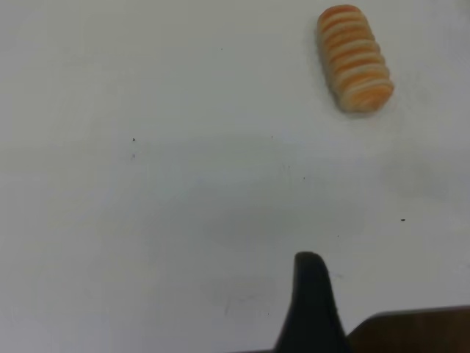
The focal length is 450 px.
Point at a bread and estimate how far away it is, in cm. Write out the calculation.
Location: (358, 73)
Edges: (325, 69), (379, 49)
Apparent size = sqrt((379 - 325)**2 + (69 - 49)**2) = 58 px
Real size ~ 6.3 cm
Depth = focal length * real size / apparent size = 450 * 6.3 / 58 = 48.9 cm
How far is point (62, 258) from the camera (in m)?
0.435
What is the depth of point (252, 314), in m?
0.413
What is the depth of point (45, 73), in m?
0.538
